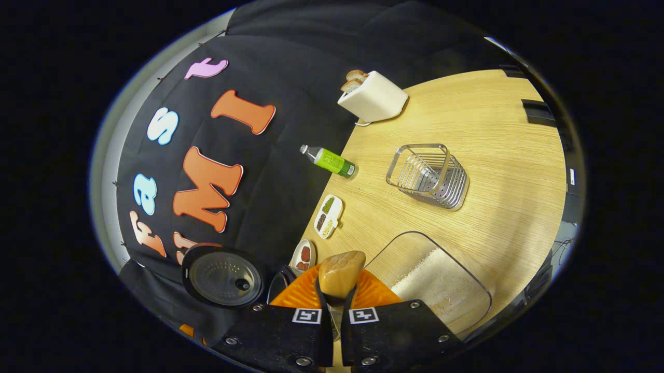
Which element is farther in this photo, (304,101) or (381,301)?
(304,101)

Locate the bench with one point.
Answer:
(498,134)

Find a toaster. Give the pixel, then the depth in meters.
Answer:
(373, 96), 0.376 meters

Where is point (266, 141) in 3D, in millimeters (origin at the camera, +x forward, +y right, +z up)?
(643, -288, 238)

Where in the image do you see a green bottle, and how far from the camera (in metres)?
(332, 160), 0.504 metres

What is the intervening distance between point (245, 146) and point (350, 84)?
0.50 meters

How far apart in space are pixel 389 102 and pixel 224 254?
616 mm

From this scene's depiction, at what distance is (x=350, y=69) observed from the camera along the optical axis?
0.65 m

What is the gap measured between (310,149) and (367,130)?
276 mm

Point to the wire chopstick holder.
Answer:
(428, 176)

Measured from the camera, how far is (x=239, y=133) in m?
0.59

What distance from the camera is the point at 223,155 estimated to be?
0.58 meters

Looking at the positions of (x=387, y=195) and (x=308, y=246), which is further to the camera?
(x=308, y=246)

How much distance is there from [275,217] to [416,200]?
629mm

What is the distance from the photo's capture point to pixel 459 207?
0.679 feet

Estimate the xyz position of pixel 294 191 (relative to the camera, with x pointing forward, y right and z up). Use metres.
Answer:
(0.746, -0.176, -0.006)

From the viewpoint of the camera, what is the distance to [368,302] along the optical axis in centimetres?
7.8

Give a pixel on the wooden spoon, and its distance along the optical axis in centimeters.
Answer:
(341, 274), 9.5 centimeters

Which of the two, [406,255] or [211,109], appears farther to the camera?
[211,109]

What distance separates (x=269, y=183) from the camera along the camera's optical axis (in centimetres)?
69.2

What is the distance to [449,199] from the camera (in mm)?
199

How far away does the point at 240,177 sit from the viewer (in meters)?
0.64
